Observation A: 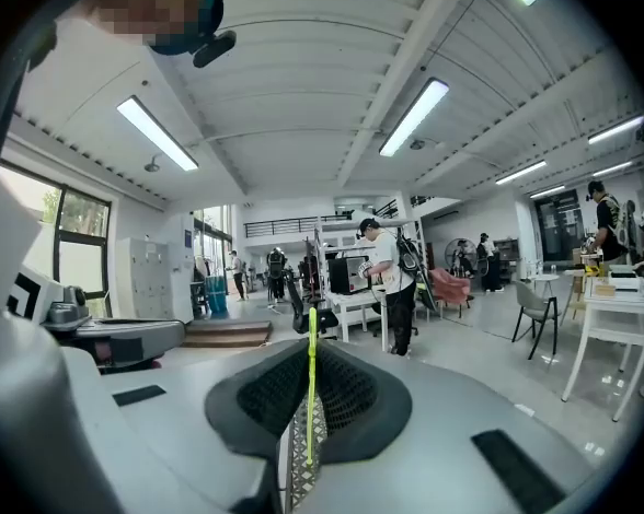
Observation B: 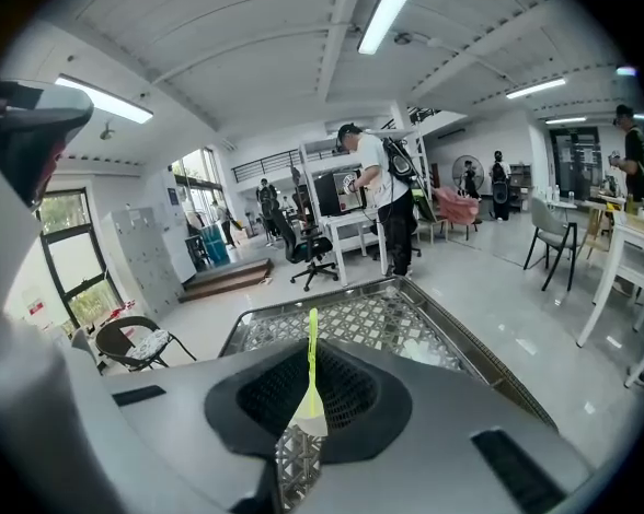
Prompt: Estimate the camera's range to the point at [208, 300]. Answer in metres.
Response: 2.21 m

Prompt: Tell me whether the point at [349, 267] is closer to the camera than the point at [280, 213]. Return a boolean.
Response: false

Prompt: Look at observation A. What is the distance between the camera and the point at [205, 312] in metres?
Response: 3.40 m

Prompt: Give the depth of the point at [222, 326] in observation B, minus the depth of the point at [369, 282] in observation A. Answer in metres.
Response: -0.60 m

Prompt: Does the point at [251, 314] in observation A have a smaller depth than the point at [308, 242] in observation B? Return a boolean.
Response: false

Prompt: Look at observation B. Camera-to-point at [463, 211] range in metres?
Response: 2.10 m

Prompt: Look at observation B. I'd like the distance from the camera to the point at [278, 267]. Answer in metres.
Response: 2.81 m

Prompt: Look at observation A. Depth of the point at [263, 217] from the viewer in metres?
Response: 4.83 m

